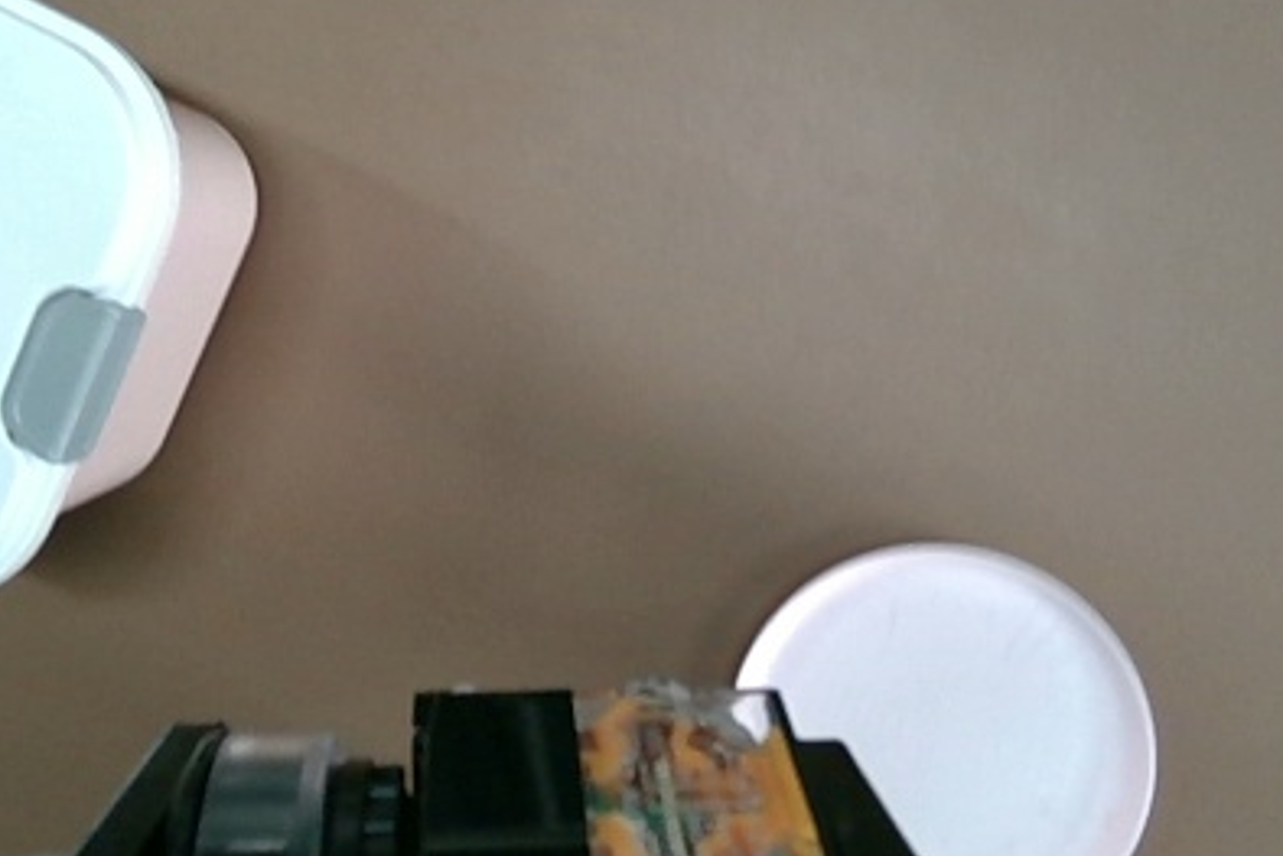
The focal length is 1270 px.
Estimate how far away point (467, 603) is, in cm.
60.9
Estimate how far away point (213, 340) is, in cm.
62.5
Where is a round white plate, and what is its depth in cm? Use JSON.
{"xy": [981, 694], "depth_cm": 56.8}
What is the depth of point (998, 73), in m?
0.559
